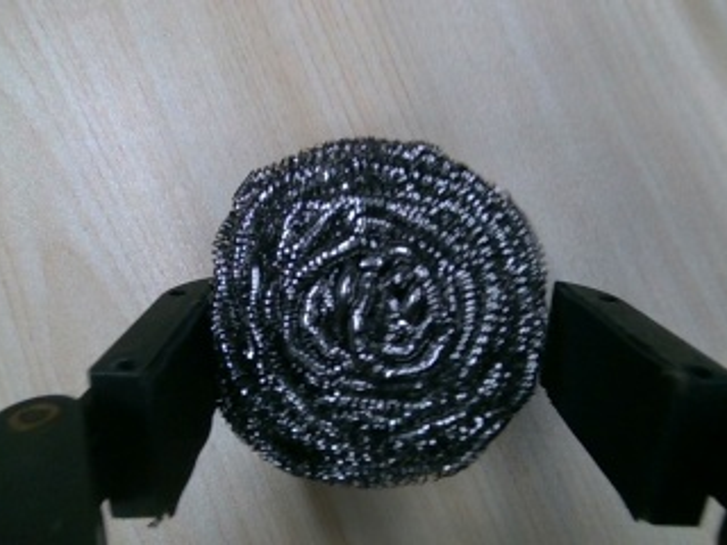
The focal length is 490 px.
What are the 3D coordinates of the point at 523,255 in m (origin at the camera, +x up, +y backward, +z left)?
(0.003, -0.082, -0.026)

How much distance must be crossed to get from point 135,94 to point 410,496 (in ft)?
0.364

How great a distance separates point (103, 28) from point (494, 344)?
10.8cm

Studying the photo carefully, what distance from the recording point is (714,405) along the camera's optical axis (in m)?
0.065

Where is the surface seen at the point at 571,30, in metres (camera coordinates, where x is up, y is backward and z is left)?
(0.053, -0.110, -0.045)

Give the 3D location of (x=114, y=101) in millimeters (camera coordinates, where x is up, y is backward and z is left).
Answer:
(39, -109, 57)

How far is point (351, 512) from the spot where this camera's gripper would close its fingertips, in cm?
4.7

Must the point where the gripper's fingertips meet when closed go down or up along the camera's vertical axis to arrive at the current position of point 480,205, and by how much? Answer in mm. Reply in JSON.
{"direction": "up", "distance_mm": 19}

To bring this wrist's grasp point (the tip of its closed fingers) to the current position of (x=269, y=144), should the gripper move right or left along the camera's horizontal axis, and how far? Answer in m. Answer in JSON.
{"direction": "left", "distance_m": 0.024}

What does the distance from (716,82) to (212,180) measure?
113 millimetres

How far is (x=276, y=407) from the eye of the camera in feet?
0.280

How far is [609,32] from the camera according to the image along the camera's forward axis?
111 mm

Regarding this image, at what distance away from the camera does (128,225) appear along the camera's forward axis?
0.110 meters

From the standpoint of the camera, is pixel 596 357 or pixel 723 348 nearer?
pixel 596 357

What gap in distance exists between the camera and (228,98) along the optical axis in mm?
109

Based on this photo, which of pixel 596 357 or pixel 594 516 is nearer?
pixel 596 357

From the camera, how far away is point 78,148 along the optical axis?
0.109m

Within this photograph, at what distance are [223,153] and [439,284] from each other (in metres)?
0.060

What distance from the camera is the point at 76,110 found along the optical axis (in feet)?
0.356

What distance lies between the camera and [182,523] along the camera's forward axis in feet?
0.367

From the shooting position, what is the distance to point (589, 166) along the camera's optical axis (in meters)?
0.111

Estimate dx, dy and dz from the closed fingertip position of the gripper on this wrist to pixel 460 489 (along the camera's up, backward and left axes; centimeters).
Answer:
(-4.1, 0.0, -2.0)

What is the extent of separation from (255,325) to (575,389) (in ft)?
0.181

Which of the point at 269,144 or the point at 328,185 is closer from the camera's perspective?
the point at 328,185
